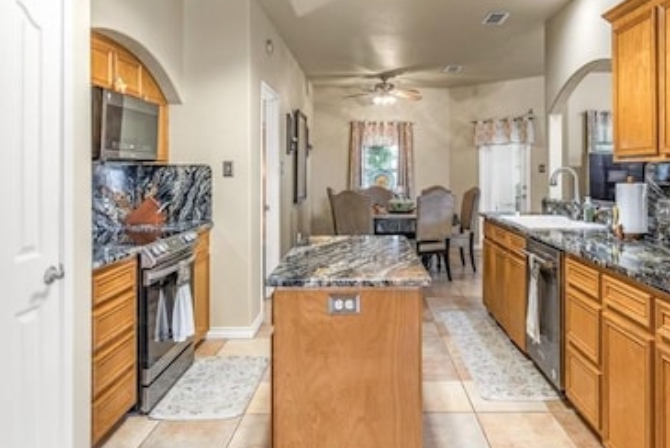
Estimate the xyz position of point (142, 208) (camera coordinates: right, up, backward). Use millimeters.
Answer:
(-1343, 133, -3890)

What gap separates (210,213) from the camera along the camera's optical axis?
4.10 m

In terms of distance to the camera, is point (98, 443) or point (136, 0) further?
point (136, 0)

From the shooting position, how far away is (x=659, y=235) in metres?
2.76

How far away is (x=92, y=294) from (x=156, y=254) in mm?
559

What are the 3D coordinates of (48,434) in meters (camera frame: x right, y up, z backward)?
(-1.02, -0.74, -2.13)

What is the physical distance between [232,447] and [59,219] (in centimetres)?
132

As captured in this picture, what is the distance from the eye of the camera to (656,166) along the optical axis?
2.84 m

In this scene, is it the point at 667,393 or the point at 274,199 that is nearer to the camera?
the point at 667,393

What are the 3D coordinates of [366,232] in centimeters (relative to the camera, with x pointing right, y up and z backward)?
(38, -7, -630)

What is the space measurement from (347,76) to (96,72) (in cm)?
484

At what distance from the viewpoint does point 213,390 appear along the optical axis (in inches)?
130

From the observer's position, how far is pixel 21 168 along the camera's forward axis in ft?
6.13

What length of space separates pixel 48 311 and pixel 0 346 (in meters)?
0.24

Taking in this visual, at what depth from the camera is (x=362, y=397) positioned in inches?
79.5

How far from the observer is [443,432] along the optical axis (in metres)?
2.74

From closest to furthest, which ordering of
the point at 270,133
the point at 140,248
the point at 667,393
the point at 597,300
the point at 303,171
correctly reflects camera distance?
the point at 667,393, the point at 597,300, the point at 140,248, the point at 270,133, the point at 303,171

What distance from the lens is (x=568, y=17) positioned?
4.06m

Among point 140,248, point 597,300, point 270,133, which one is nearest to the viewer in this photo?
point 597,300

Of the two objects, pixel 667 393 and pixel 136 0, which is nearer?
pixel 667 393

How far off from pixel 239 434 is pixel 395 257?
1222mm

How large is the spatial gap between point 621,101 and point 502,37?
2.82m

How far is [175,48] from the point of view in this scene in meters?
3.82
